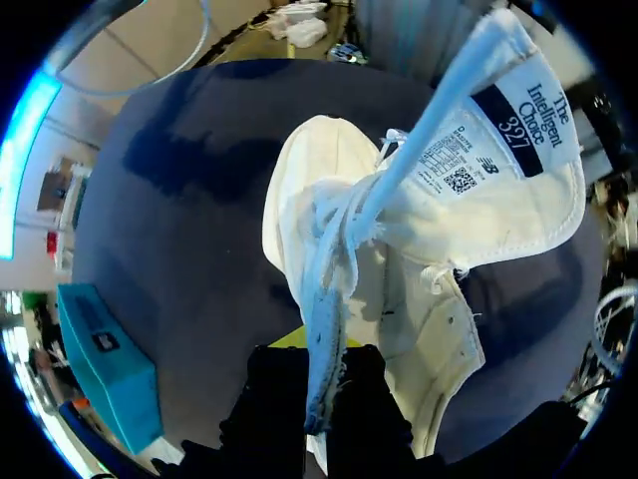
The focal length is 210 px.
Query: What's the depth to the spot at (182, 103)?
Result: Relative to the camera, the spot at (182, 103) sits at a depth of 31.4 cm.
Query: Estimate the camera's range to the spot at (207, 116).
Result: The depth of the spot at (207, 116) is 29.4 cm.
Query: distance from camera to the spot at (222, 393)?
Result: From the lens, the spot at (222, 393) is about 25.0 cm away.
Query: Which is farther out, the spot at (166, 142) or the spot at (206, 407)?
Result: Seen from the camera, of the spot at (166, 142) and the spot at (206, 407) the further one is the spot at (166, 142).
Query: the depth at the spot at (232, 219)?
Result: The camera's distance to the spot at (232, 219) comes out to 26.6 cm.
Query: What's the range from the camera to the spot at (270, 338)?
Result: The range from the camera to the spot at (270, 338) is 24.6 cm.
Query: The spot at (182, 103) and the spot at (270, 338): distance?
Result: The segment joining the spot at (182, 103) and the spot at (270, 338) has a length of 49.5 cm.
